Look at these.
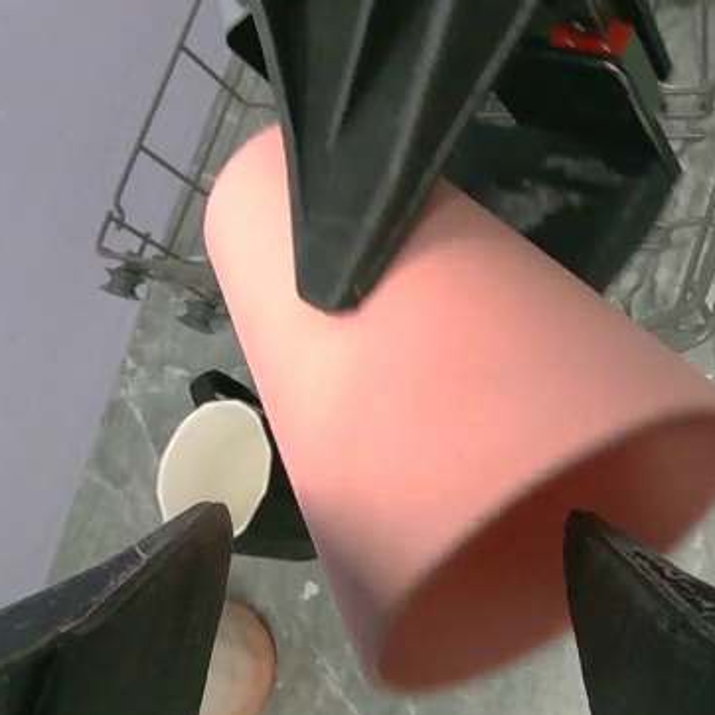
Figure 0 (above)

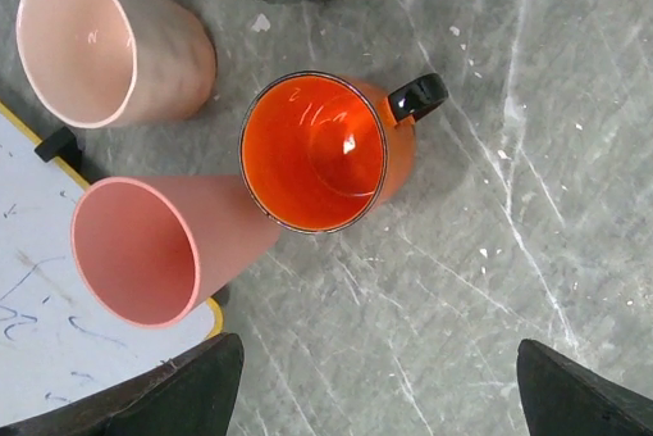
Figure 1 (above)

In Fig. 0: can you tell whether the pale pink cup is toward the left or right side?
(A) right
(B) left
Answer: A
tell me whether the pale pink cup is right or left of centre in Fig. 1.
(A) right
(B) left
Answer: B
